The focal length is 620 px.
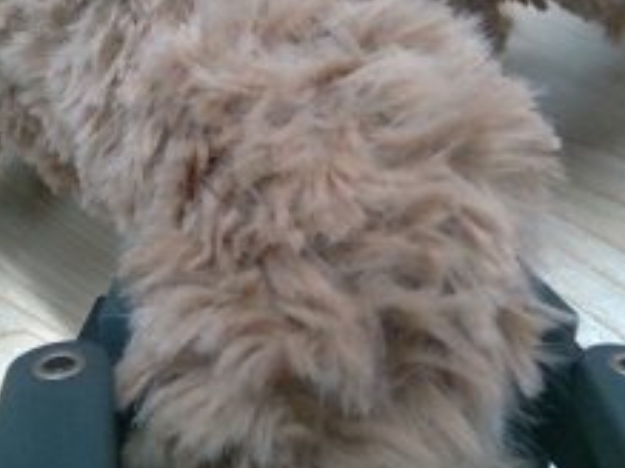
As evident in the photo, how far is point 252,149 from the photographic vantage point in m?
0.069

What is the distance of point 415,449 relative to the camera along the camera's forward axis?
63mm

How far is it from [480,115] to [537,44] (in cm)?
12.8

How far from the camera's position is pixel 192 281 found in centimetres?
6.8

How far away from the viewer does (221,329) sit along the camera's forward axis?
2.52 inches

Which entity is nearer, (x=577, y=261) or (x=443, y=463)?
(x=443, y=463)

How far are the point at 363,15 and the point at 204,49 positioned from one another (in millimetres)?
20

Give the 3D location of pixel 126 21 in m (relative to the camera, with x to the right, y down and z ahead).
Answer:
(-0.026, -0.029, 0.083)

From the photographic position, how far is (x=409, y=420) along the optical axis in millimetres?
64

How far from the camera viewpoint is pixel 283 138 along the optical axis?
7.0 centimetres

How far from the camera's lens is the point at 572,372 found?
7.5 centimetres

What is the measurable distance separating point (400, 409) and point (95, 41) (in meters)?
0.062

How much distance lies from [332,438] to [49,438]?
2.8cm

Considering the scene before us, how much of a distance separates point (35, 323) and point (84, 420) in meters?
0.109

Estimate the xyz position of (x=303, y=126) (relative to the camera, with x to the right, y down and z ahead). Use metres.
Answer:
(-0.001, -0.012, 0.071)

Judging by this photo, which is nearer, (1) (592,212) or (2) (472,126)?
(2) (472,126)

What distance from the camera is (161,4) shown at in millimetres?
81

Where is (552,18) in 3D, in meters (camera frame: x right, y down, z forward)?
(0.071, -0.065, 0.191)

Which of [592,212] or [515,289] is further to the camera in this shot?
[592,212]

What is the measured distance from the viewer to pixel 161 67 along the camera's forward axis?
0.075m

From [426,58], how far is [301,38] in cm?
1.5
